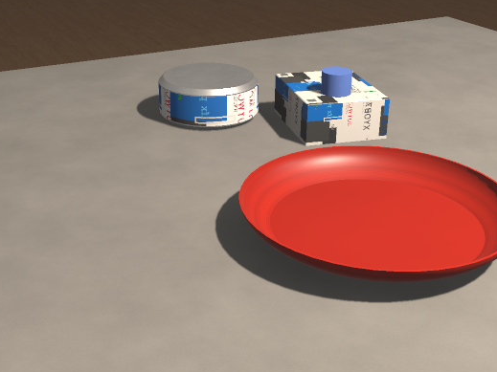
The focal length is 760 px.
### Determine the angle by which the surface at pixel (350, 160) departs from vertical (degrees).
45 deg

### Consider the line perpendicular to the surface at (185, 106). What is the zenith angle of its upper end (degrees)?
90 deg

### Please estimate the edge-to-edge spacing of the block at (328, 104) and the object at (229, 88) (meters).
0.016 meters

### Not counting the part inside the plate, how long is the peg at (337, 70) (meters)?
0.018 meters

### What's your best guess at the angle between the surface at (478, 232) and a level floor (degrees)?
0 deg

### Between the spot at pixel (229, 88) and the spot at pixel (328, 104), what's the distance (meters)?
0.084 meters

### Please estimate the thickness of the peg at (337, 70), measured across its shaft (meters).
0.024 meters

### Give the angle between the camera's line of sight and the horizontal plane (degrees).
25 deg

